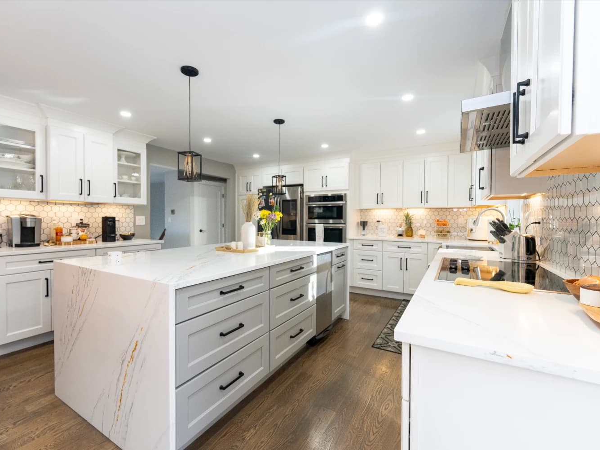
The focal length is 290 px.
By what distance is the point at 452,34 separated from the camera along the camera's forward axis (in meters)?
1.88

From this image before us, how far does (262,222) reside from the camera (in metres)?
2.81

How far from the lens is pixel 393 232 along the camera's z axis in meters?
4.96

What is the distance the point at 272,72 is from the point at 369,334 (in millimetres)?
2648

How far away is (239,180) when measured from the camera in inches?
232

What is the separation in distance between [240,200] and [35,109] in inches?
136

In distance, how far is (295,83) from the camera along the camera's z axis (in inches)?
98.2

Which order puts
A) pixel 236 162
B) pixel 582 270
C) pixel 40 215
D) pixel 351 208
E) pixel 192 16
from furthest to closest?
pixel 236 162
pixel 351 208
pixel 40 215
pixel 192 16
pixel 582 270

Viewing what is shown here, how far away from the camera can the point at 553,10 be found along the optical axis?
0.70 meters

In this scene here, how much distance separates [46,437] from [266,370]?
125 cm

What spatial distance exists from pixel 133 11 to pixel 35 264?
2408 millimetres

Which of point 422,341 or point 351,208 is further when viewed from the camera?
point 351,208

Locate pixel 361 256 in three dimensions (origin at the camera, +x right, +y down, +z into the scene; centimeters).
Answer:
(98, 51, 465)

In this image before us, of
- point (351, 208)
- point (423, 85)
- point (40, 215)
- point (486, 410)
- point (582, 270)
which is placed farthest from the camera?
point (351, 208)

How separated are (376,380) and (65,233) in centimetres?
368

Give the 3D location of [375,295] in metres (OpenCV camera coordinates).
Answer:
(1.19, 1.13, 4.64)

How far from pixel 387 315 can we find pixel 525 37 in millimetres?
3250

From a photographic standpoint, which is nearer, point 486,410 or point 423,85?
point 486,410

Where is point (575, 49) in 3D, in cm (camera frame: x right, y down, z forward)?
(55, -35, 60)

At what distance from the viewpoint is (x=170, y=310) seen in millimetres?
1265

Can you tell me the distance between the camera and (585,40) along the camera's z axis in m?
0.58

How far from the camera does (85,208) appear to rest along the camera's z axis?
349 centimetres

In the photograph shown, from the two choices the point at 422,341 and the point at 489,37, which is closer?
the point at 422,341
